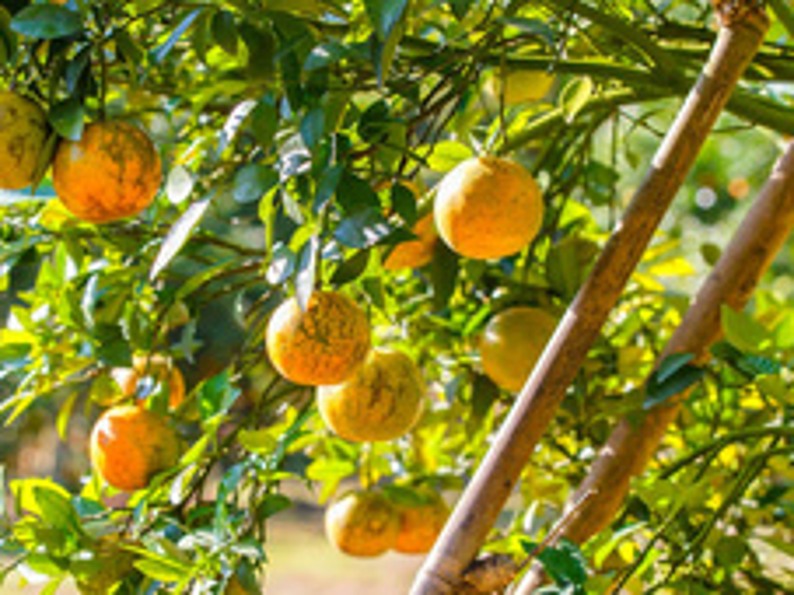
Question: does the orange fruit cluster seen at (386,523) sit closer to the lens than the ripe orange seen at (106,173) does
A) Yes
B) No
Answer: B)

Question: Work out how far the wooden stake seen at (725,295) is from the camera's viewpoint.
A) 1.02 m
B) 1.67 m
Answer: B)

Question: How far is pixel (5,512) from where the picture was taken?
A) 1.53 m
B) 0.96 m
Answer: A)

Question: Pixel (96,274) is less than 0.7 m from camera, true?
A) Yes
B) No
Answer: B)

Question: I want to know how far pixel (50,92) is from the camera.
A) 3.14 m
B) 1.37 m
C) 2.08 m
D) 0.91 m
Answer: B)

